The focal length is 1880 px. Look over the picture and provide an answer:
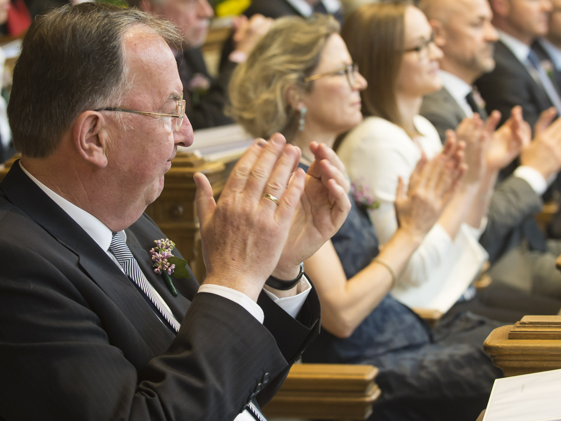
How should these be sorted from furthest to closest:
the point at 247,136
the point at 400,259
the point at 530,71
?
the point at 530,71 > the point at 247,136 > the point at 400,259

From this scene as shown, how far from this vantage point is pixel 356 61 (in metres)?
5.95

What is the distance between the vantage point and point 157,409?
229cm

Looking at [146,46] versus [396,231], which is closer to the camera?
[146,46]

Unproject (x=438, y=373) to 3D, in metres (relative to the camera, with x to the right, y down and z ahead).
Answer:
(0.37, 0.38, 4.42)

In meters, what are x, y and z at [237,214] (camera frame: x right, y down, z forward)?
(-0.06, 0.01, 2.60)

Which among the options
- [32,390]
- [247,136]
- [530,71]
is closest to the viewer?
[32,390]

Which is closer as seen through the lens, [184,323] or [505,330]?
[184,323]

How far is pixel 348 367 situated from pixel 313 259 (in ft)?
0.86

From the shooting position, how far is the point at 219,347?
95.0 inches

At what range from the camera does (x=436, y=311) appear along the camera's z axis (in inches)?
193

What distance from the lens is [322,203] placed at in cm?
312

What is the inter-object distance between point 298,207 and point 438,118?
3636 mm

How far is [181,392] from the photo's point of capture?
2.33 m

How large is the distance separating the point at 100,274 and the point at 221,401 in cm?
31

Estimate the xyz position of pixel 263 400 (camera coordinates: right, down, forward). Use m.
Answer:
(-0.03, 0.32, 3.14)

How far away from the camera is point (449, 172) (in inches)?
182

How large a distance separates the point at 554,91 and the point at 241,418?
6627mm

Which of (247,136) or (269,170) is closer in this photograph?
(269,170)

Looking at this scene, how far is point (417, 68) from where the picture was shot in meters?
5.84

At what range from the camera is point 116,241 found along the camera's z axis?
2797 mm

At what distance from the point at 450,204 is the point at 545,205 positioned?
2.59 meters

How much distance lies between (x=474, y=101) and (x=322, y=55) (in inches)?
106
